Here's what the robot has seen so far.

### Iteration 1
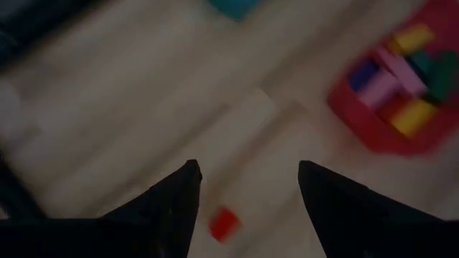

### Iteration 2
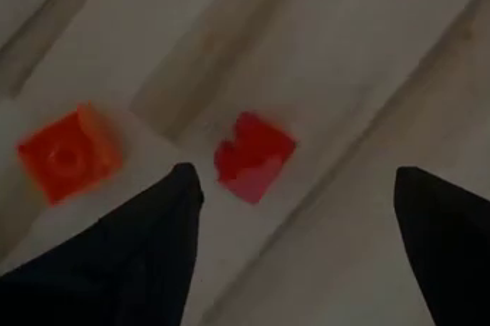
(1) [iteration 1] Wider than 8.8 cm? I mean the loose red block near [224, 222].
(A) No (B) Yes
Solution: (A)
